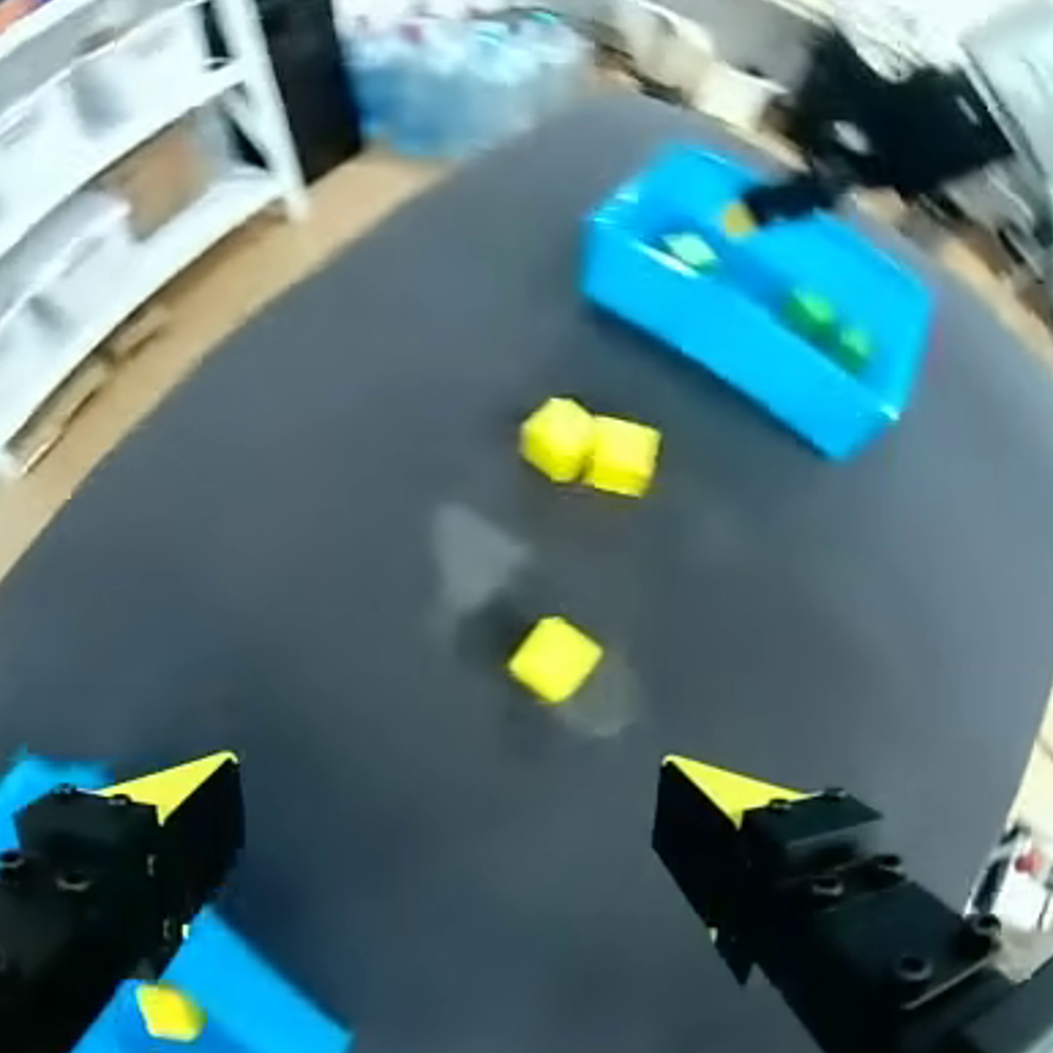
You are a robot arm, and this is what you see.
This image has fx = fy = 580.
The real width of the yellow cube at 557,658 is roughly 1.4 inches.
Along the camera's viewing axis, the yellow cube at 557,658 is 10.6 inches out.
